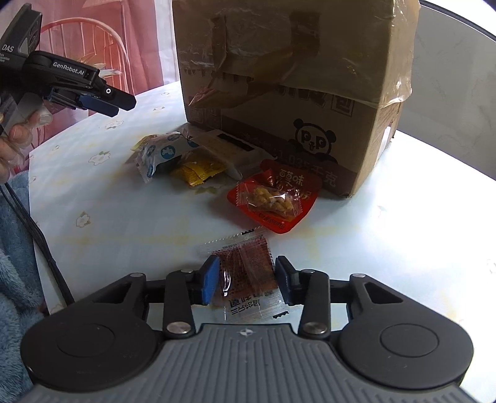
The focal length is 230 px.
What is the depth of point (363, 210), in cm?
20.9
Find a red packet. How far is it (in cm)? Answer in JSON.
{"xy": [300, 186], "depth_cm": 22.0}
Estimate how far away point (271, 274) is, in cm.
12.6
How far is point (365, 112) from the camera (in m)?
0.157
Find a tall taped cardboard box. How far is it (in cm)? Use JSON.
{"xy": [307, 80], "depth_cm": 17.3}
